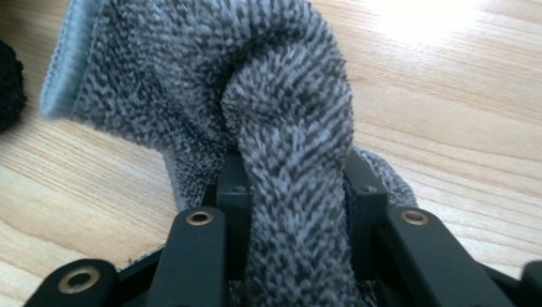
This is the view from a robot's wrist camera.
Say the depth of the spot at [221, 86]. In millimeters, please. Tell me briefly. Seen from the camera, the spot at [221, 86] lies at a depth of 81 mm.
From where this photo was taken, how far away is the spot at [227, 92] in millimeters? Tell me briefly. The range from the camera to the spot at [227, 92] is 80 mm.
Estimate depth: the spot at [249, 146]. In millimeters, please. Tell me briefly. Relative to the camera, the spot at [249, 146] sits at a depth of 78 mm.
